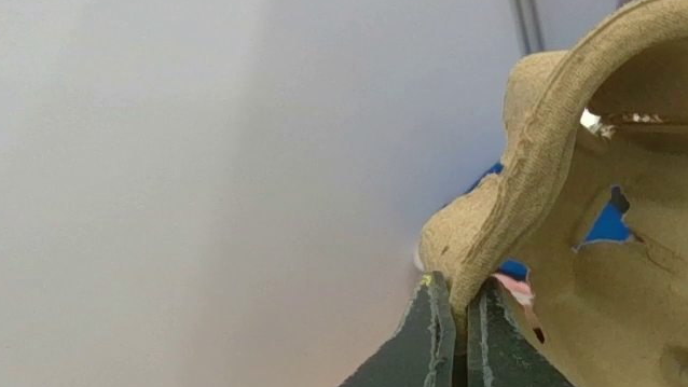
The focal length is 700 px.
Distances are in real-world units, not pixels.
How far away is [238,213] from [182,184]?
0.075 meters

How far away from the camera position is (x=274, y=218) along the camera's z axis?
0.827 metres

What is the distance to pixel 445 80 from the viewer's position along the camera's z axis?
0.984m

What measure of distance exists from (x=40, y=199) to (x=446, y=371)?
0.624m

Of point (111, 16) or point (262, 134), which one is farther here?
point (262, 134)

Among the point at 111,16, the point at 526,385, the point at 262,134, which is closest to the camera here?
the point at 526,385

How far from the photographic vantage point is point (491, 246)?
0.396ft

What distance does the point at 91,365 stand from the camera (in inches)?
28.01

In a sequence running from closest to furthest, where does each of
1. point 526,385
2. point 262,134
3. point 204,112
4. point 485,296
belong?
1. point 526,385
2. point 485,296
3. point 204,112
4. point 262,134

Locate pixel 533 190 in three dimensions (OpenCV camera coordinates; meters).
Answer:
(0.033, -0.001, 0.117)

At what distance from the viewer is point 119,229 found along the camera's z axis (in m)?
0.708

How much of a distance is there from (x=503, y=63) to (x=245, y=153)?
47.3cm

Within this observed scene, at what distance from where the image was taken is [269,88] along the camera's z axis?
79.1 cm

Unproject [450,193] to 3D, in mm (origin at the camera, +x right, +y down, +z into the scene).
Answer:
(159, 0, 1031)

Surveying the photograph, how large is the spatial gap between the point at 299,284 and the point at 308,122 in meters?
0.195

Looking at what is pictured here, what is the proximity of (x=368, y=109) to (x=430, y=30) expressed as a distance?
15.2 cm

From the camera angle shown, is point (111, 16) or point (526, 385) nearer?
point (526, 385)

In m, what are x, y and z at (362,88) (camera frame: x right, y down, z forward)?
(0.026, -0.130, 0.883)

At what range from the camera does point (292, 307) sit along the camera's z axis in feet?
2.846

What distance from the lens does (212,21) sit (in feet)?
2.414

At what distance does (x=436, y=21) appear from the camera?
3.116 ft

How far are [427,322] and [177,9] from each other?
0.650 m

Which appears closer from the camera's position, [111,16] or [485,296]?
[485,296]
